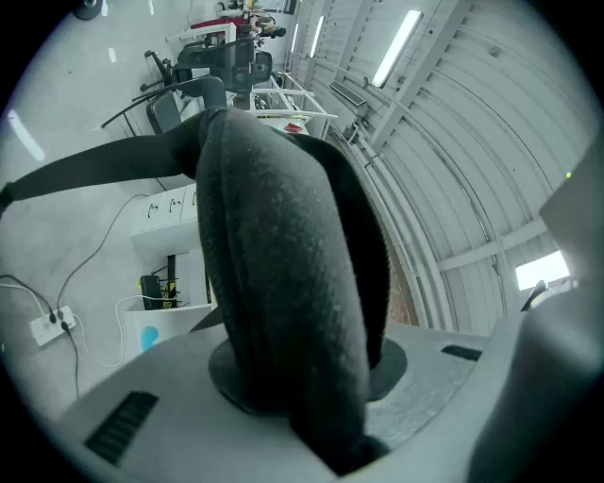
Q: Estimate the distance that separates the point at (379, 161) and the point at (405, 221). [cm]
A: Approx. 82.2 cm.
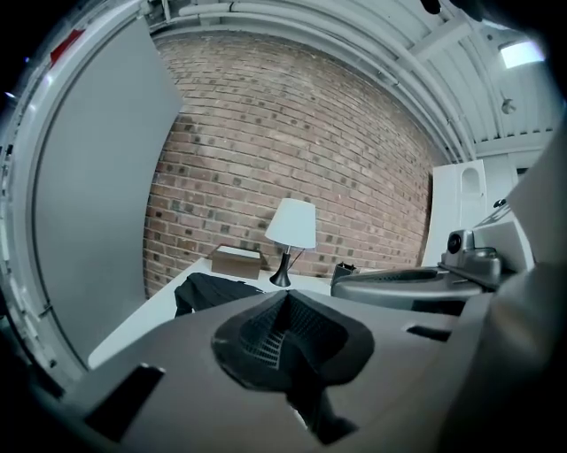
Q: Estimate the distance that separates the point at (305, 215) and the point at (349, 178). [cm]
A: Approx. 46.1 cm.
